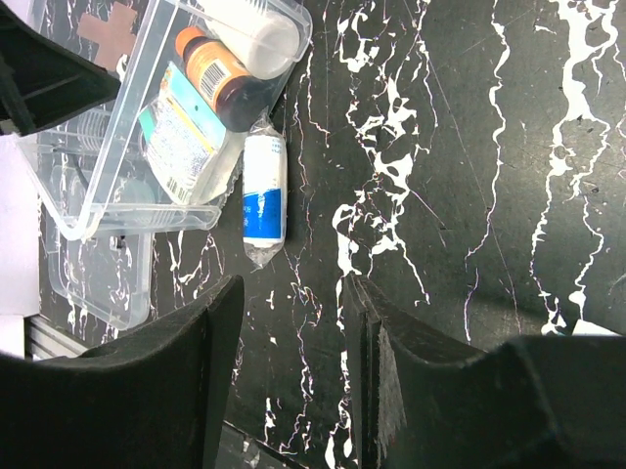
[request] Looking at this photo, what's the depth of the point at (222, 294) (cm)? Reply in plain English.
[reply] In camera coordinates, the point at (222, 294) has a depth of 11.7 centimetres.
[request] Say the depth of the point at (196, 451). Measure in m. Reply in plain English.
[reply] The distance between the lens and the point at (196, 451) is 0.088 metres.
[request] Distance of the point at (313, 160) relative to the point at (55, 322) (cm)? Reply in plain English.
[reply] Measured in 3D, the distance from the point at (55, 322) to the point at (313, 160) is 54.2 centimetres.
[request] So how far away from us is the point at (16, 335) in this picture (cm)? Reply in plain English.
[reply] In camera coordinates, the point at (16, 335) has a depth of 64.2 centimetres.
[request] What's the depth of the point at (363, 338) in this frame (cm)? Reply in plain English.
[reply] The distance between the lens and the point at (363, 338) is 10.1 centimetres.
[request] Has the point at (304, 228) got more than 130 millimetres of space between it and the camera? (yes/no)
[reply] Yes
